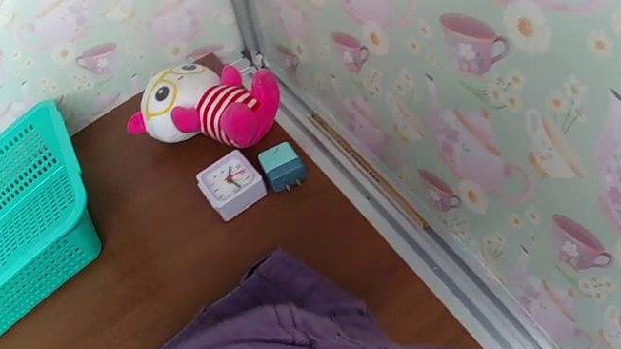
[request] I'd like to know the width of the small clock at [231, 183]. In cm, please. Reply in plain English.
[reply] The small clock at [231, 183] is approximately 6.4 cm in width.
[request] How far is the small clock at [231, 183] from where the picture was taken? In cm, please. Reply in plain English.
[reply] The distance from the camera to the small clock at [231, 183] is 44.1 cm.
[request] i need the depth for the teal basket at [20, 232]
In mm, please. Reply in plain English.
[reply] The z-distance from the camera to the teal basket at [20, 232] is 451 mm.
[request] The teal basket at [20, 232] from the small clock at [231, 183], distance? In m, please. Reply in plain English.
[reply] distance from the teal basket at [20, 232] to the small clock at [231, 183] is roughly 0.348 m
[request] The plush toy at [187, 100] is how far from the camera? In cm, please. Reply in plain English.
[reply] The plush toy at [187, 100] lies at roughly 46.3 cm from the camera.
